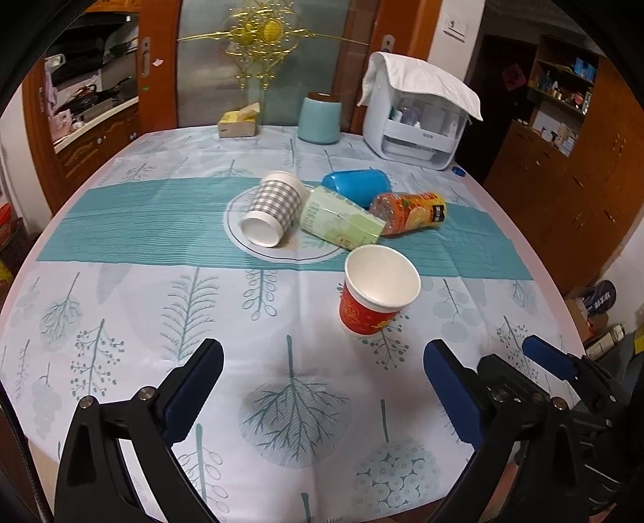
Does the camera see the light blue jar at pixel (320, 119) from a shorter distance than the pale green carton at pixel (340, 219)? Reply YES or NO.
NO
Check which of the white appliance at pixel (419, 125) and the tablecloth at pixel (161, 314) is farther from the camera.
The white appliance is the more distant one.
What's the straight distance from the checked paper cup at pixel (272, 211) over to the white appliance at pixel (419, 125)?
The distance is about 19.5 in.
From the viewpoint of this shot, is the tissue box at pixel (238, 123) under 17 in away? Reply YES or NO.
NO
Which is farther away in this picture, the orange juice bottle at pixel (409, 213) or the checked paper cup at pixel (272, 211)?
My answer is the orange juice bottle.
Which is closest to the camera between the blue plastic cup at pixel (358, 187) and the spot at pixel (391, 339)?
The spot at pixel (391, 339) is nearer the lens.
